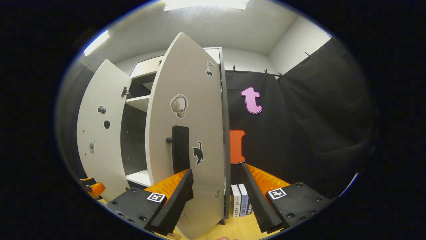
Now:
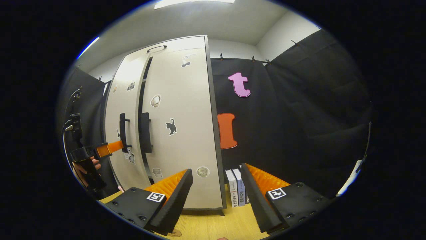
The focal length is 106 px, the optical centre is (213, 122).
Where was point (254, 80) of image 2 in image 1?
[266, 95]
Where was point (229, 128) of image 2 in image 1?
[239, 144]
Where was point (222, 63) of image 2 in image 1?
[235, 77]
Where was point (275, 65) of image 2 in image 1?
[287, 79]
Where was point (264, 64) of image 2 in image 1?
[276, 77]
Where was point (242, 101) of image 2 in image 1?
[253, 118]
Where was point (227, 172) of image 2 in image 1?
[232, 186]
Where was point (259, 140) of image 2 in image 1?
[267, 157]
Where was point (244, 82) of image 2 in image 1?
[256, 98]
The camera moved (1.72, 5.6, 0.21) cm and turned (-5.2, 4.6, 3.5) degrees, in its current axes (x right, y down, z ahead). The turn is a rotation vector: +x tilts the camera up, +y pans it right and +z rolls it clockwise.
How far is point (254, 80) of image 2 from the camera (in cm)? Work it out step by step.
Match in image 1: (266, 95)
Lens distortion: too large to triangulate
Estimated depth: about 84.3 cm
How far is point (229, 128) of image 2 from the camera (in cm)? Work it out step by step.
Match in image 1: (239, 144)
Lens distortion: small
Corrected for the turn = (239, 144) rotated by (5.2, -4.6, -3.5) degrees = (231, 133)
Shift in y = 133 - 128 = 5 px, too small to triangulate
Estimated depth: about 80.2 cm
